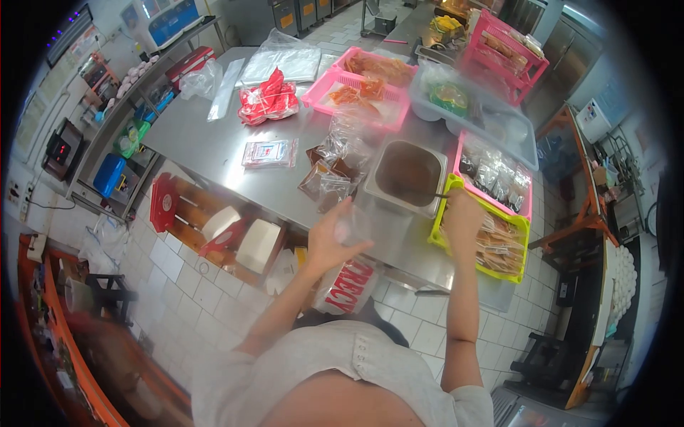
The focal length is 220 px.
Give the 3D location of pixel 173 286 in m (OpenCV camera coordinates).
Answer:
(-1.094, 0.443, 1.109)

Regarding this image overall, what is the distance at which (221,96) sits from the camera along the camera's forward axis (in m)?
0.63

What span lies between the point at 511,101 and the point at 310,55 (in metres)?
0.83

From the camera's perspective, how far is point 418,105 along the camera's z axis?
0.56 meters

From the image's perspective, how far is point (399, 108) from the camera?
602 mm

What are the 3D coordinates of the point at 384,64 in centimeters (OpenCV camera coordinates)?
(17.0, -57.1, 63.9)

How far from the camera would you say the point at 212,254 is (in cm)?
83.3

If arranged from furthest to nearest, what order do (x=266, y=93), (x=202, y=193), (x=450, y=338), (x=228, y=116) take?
1. (x=202, y=193)
2. (x=228, y=116)
3. (x=266, y=93)
4. (x=450, y=338)

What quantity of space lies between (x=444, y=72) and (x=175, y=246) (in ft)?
5.81

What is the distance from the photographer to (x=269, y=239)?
2.691 ft

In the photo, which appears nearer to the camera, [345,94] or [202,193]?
[345,94]

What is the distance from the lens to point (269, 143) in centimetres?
56.3

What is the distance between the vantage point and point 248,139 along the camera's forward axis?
60.2 centimetres

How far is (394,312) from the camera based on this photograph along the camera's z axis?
1.18m

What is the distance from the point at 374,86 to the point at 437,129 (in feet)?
0.80

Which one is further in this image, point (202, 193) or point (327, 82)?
point (202, 193)

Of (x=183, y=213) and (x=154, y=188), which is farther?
(x=183, y=213)

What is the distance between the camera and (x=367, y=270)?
2.309 ft

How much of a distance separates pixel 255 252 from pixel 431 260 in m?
0.59

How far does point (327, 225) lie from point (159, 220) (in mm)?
858

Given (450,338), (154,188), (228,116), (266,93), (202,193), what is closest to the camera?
(450,338)

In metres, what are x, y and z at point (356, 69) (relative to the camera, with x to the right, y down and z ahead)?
(0.063, -0.535, 0.643)

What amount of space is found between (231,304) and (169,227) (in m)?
0.61
